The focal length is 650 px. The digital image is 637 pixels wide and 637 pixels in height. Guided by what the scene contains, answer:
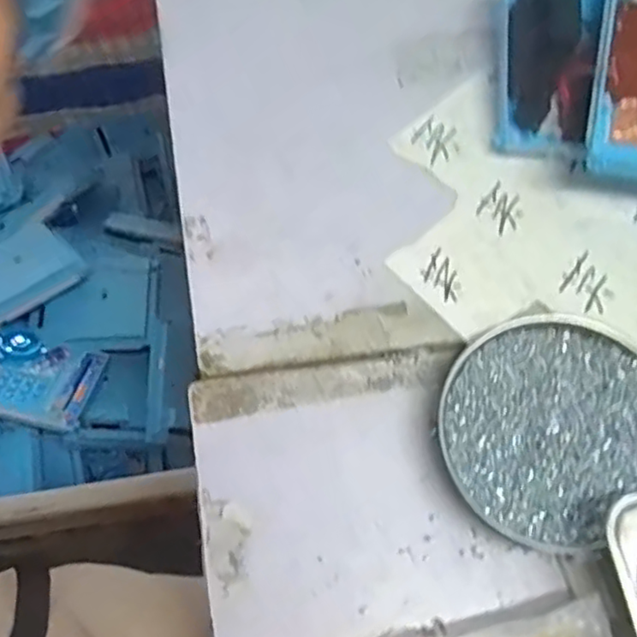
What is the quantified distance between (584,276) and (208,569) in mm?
295

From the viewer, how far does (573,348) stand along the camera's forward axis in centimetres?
40.4

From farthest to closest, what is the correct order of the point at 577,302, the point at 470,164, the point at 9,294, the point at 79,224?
the point at 79,224, the point at 9,294, the point at 470,164, the point at 577,302

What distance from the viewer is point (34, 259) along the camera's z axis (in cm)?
82.9

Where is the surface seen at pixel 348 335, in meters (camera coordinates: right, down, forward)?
(0.018, 0.013, 0.409)

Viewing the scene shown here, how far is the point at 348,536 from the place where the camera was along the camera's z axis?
0.36 meters

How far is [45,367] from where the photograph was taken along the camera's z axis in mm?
757

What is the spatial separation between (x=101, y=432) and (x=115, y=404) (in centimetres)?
3.9

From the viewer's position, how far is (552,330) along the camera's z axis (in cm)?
40.7

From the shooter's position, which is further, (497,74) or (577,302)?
(497,74)

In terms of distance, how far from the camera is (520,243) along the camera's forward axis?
44.2 centimetres

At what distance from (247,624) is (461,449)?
15.9 cm

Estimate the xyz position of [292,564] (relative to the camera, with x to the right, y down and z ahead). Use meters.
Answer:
(-0.015, 0.143, 0.357)

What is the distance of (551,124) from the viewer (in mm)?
470

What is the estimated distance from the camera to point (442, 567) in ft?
1.17

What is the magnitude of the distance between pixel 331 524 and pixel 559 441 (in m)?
0.14

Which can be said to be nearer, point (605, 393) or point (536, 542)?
point (536, 542)

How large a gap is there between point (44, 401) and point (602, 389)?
23.23 inches

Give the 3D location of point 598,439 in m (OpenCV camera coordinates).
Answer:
(0.164, 0.074, 0.382)

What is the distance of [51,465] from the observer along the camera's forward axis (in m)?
0.77

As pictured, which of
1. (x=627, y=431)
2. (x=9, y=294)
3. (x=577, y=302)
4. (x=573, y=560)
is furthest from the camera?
(x=9, y=294)

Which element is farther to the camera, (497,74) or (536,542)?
(497,74)

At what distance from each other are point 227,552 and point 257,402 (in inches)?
3.65
